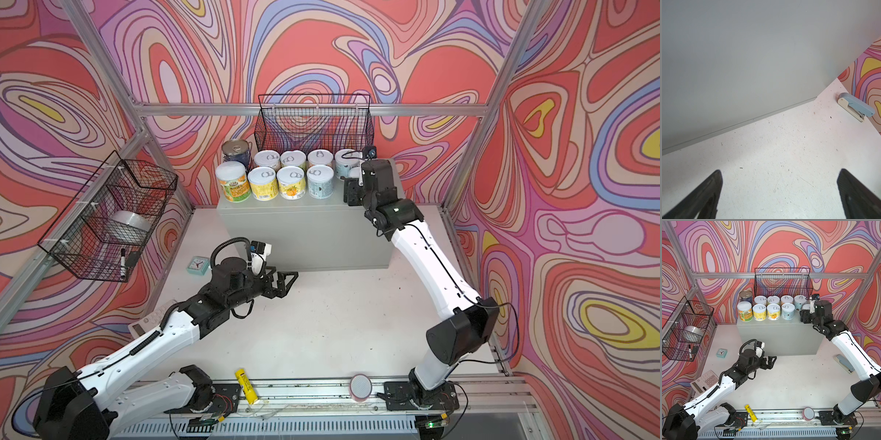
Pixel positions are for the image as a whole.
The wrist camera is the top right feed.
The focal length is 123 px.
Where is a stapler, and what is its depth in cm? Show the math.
Location: (854, 107)
Endpoints: (839, 94), (869, 117)
Apparent size = sqrt((869 - 839)**2 + (117 - 94)**2) = 38 px
Real size ~ 15.3 cm
Depth = focal length * real size / apparent size = 123 * 15.3 / 38 = 49.5 cm
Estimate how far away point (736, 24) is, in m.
0.102
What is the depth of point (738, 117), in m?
0.260
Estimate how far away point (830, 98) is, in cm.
53.9
